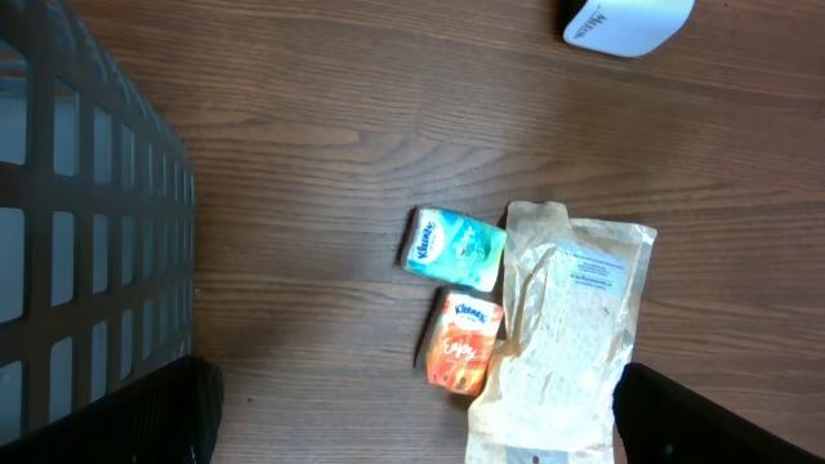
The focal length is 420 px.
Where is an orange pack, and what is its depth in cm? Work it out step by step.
Pixel: (456, 347)
Edge pixels: (445, 386), (472, 296)
Size in the image = sqrt((472 - 445)^2 + (386 - 296)^2) = 94 px
Real size ≈ 7.5 cm
Distance from the camera = focal length * real size / size in the image = 420 * 7.5 / 94 = 33.5 cm
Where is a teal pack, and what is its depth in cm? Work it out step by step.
Pixel: (456, 244)
Edge pixels: (411, 236), (499, 260)
Size in the image = sqrt((499 - 411)^2 + (260 - 236)^2) = 91 px
Real size ≈ 7.4 cm
Distance from the camera = focal length * real size / size in the image = 420 * 7.4 / 91 = 34.2 cm
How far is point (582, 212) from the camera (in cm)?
38.2
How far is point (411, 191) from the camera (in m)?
0.350
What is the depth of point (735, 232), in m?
0.418
